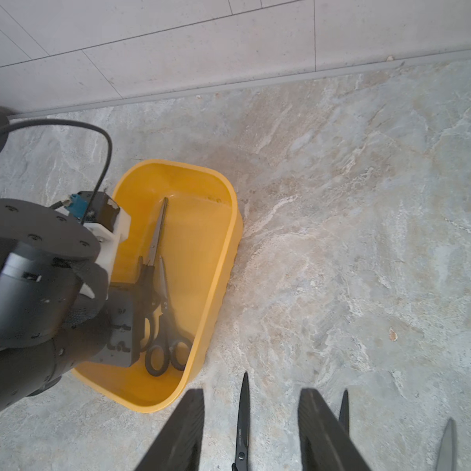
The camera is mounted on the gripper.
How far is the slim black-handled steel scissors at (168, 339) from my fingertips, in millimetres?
My estimate: 271 millimetres.
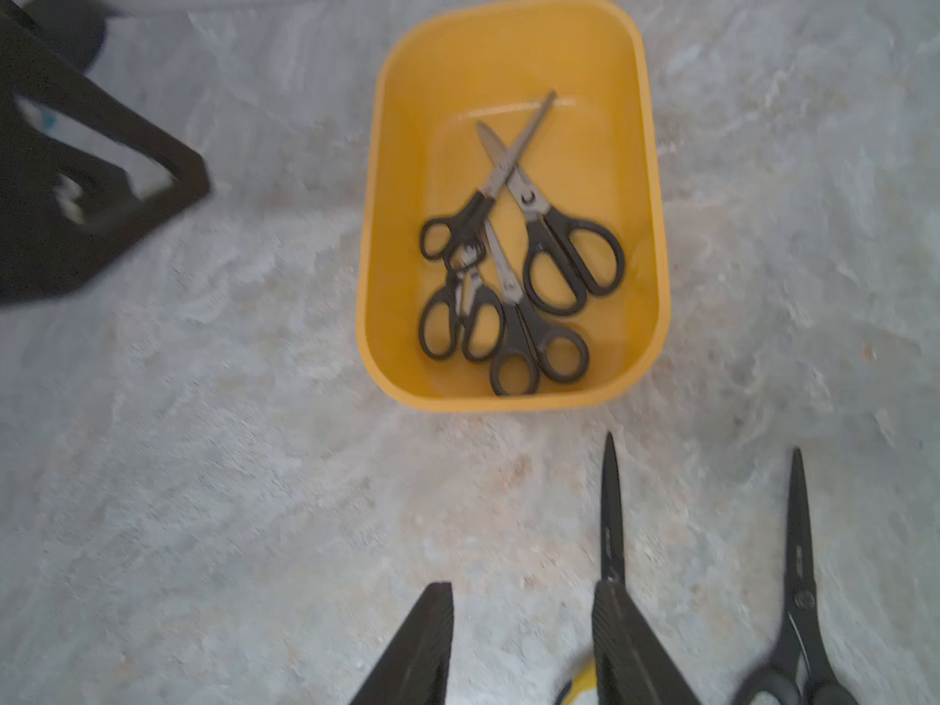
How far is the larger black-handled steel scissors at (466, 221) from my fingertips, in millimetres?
My estimate: 255 millimetres.
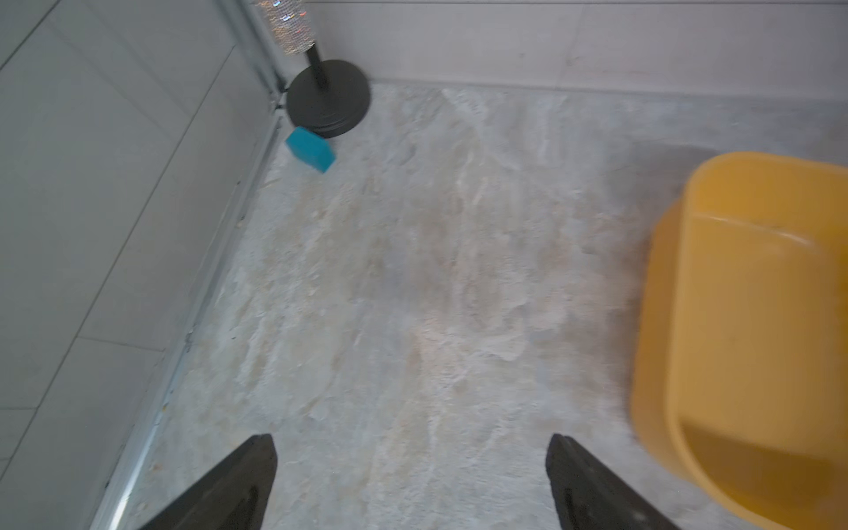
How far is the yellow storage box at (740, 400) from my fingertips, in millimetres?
My estimate: 292 millimetres.
